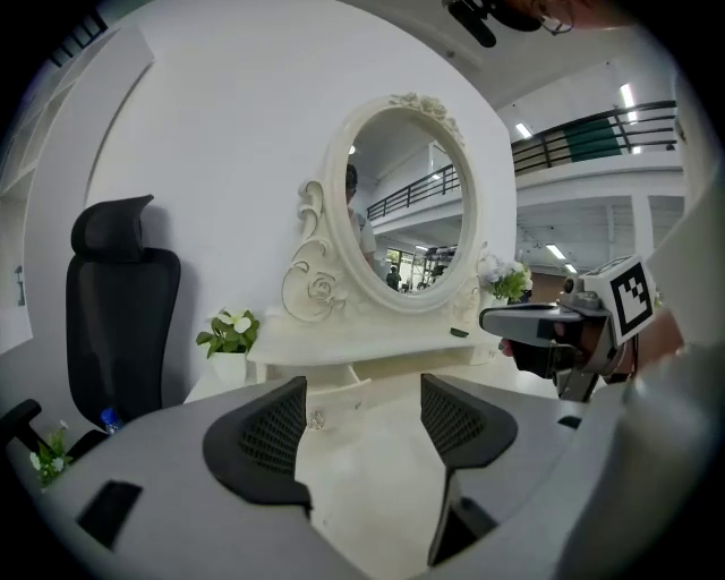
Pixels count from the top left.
How much extra distance from the camera does the spot at (510, 253) have compared with the spot at (407, 339)?
about 27.9 cm

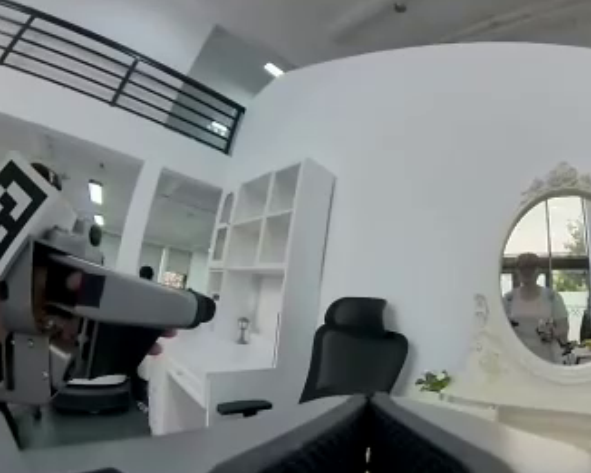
How much extra distance from the camera does the spot at (309, 11) have compared with the spot at (443, 136)?
about 305.7 cm

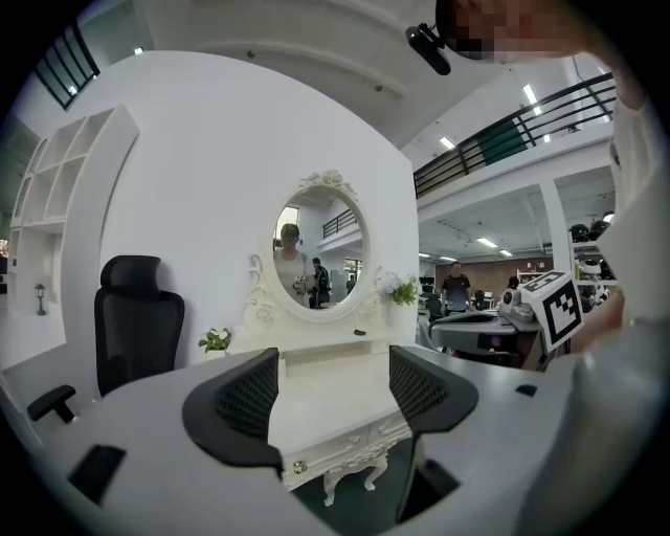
How much extra distance from the camera does the spot at (400, 198) have compared with the spot at (262, 135)?
about 32.6 cm

